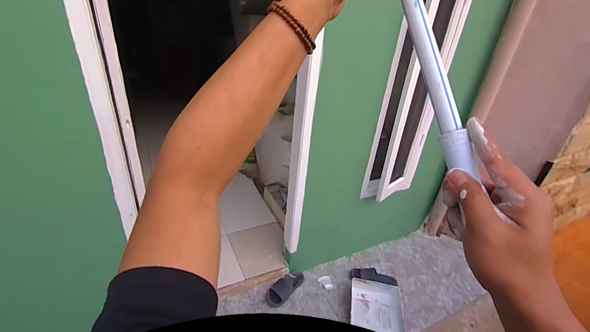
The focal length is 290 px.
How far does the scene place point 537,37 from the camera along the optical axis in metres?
1.597

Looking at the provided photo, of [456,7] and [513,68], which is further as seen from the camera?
[513,68]

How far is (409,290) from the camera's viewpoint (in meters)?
1.745

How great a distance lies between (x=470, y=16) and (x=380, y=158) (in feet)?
2.828

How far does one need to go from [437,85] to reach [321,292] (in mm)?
1602

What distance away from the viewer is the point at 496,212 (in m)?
0.231

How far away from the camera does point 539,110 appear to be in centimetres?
167.1

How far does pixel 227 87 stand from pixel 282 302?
59.80 inches

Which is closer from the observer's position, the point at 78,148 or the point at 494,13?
the point at 494,13

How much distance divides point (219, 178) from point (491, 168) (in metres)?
0.251

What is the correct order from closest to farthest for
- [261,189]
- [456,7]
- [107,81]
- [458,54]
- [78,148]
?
[107,81] < [456,7] < [458,54] < [78,148] < [261,189]

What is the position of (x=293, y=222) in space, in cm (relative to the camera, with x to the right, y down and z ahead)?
(-0.9, 30.8, 156.2)

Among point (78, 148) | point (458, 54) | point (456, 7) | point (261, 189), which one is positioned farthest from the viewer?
point (261, 189)

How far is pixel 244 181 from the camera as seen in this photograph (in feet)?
8.197

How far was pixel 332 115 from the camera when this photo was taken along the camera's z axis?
1637 millimetres

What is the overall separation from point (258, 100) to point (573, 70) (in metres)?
2.032

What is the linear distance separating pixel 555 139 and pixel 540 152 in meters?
0.100

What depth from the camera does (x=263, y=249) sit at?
179.7 centimetres

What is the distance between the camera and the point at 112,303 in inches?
8.96

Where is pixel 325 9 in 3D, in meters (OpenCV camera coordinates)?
(0.031, -0.158, 0.289)

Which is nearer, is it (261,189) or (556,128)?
(556,128)

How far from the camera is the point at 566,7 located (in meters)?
1.454

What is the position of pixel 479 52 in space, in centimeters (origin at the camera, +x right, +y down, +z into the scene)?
(103.2, -63.2, 160.1)
